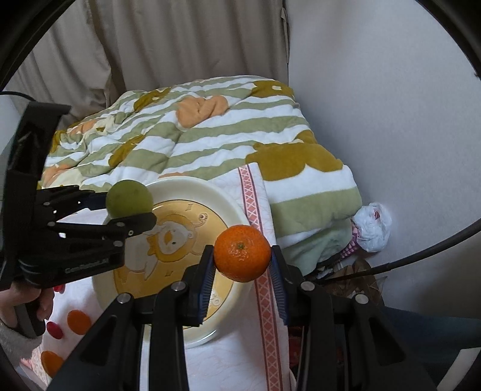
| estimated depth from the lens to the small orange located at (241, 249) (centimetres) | 10.3 |
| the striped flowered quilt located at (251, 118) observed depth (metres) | 0.626 |
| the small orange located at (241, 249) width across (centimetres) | 3.4 |
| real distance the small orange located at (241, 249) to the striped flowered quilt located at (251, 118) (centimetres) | 62.7 |
